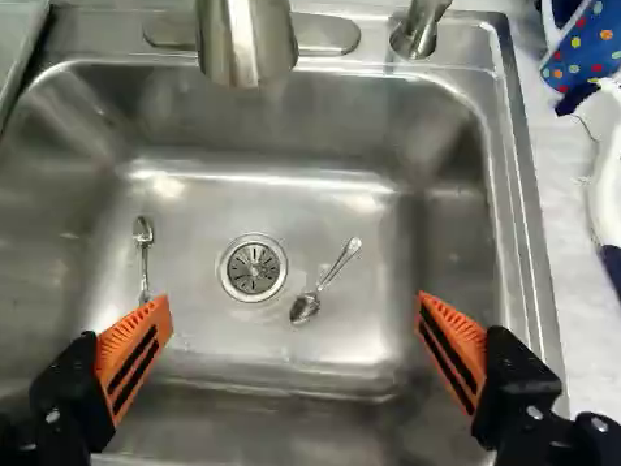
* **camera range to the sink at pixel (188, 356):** 461 millimeters
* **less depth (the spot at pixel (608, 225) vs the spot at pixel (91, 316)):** the spot at pixel (608, 225)
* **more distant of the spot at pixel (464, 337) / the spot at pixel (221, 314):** the spot at pixel (221, 314)
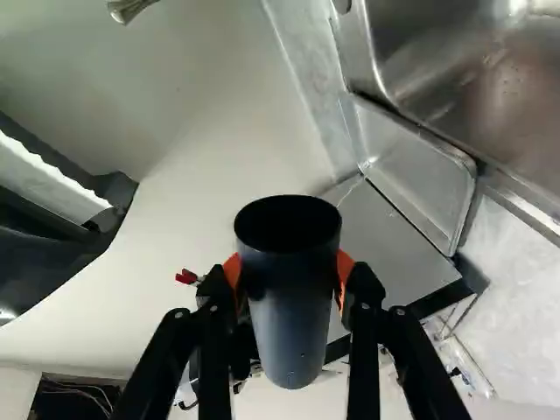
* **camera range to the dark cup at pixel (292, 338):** 149 millimeters
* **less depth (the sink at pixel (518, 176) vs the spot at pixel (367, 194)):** the sink at pixel (518, 176)
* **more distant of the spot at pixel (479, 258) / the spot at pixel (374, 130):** the spot at pixel (374, 130)
